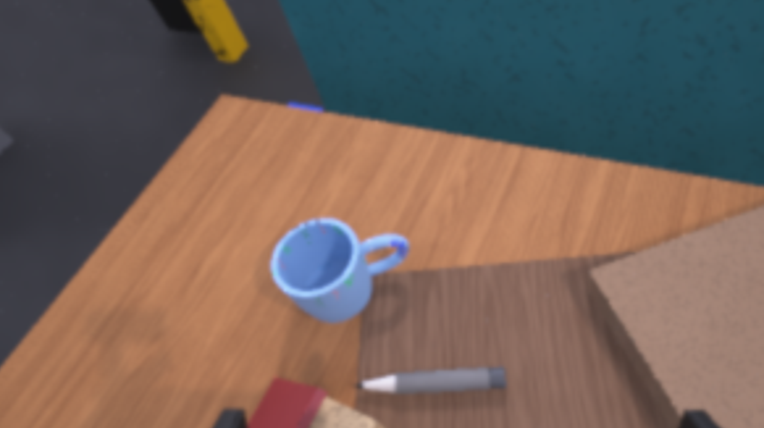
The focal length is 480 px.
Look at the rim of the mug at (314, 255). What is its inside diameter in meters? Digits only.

0.06

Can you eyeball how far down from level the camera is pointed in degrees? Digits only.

51

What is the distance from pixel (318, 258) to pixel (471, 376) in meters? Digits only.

0.18

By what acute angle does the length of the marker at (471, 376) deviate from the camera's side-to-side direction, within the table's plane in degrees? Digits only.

1

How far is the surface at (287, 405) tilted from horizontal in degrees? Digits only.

43

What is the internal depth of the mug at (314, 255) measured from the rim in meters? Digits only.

0.05

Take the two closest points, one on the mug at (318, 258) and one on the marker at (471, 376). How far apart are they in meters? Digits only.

0.06

